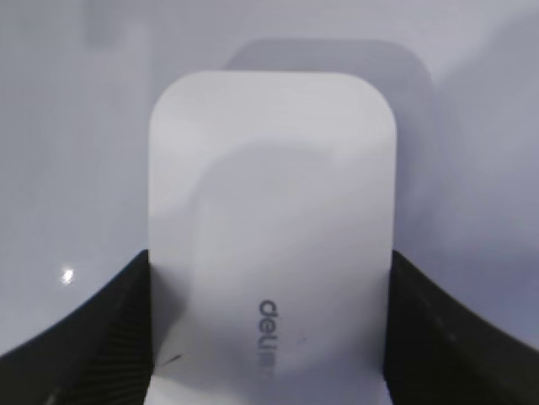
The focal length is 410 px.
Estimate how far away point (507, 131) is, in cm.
12.0
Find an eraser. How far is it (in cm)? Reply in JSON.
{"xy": [269, 195], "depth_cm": 10.2}
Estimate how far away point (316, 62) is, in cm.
12.1
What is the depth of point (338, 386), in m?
0.11
